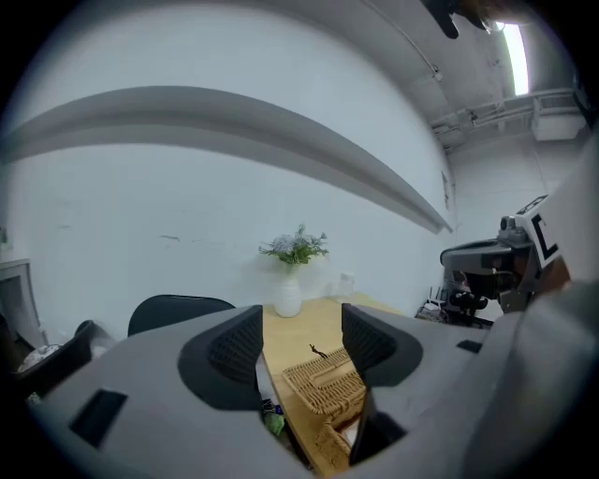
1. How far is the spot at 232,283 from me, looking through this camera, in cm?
48.1 cm
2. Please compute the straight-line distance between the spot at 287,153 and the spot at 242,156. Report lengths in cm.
19.6 cm
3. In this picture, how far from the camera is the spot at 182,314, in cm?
34.4 cm
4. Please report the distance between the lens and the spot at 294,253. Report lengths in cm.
43.7 cm
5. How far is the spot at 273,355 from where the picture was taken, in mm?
287 mm
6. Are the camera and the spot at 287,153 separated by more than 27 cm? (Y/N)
Y
